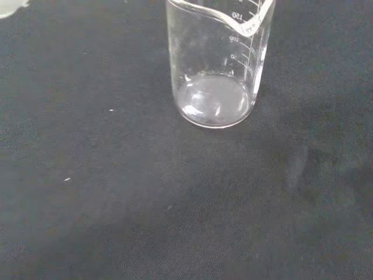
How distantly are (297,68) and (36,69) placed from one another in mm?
224

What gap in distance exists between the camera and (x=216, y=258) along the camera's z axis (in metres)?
0.208

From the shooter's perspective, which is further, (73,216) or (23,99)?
(23,99)

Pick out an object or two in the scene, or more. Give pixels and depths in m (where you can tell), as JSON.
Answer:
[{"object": "beaker", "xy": [217, 64]}, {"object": "cloth", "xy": [146, 204], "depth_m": 0.229}]

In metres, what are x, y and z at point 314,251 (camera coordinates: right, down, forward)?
(0.074, 0.065, 0.211)

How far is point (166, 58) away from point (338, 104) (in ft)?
0.488

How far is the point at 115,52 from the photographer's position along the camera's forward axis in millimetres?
321

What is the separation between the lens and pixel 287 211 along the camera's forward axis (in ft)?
0.744

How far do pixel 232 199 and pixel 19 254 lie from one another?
13.2 centimetres

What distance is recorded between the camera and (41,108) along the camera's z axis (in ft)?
0.915

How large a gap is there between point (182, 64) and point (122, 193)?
0.094 meters

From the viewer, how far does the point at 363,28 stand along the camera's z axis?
345 millimetres

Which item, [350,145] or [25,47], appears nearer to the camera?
[350,145]

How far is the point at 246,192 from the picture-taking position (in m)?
0.235

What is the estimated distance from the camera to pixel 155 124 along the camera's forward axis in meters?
0.271

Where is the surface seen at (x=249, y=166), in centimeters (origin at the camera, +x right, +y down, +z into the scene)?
(4.2, 1.8, 24.8)

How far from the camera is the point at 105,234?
21.6cm

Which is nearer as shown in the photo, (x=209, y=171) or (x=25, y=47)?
(x=209, y=171)
